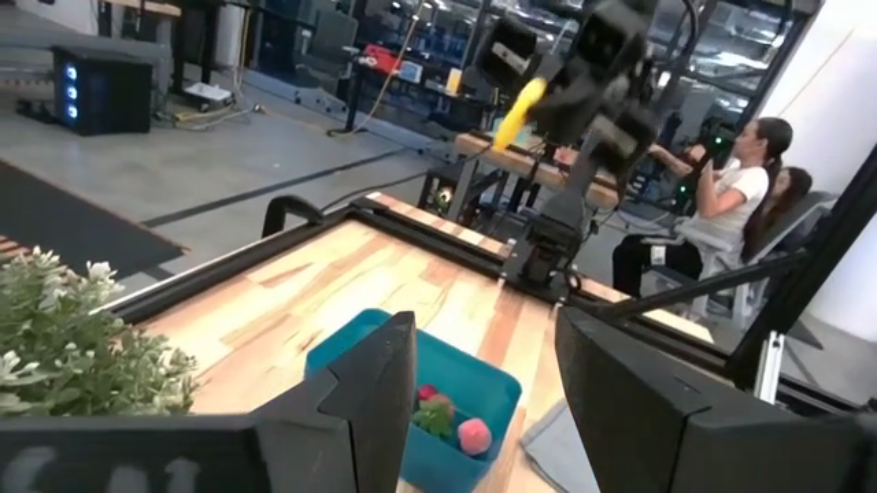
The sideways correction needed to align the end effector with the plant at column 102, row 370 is 16.0 centimeters to the left.
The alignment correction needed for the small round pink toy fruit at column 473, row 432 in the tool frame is 1.8 centimeters to the right and 25.2 centimeters down.
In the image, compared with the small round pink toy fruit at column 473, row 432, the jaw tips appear higher.
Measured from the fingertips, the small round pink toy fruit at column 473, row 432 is 35.0 centimeters away.
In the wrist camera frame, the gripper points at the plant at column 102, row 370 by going down.
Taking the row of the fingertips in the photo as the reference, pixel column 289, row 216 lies above it.
